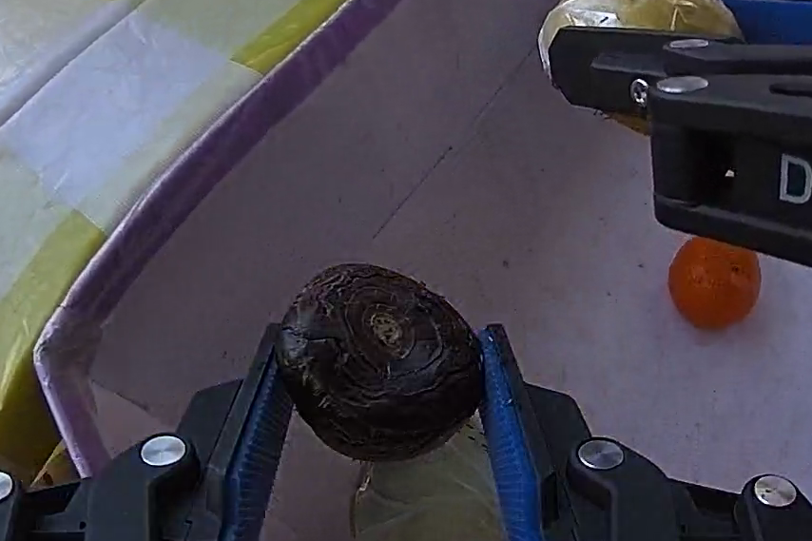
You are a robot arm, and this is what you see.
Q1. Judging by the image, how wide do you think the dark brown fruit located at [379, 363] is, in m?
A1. I'd estimate 0.039 meters.

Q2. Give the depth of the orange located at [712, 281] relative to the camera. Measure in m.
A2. 0.203 meters or so.

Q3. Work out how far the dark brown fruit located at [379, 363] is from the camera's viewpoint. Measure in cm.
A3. About 10.1 centimeters from the camera.

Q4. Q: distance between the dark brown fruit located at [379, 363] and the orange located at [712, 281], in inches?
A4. Around 6.4 inches, point to point.

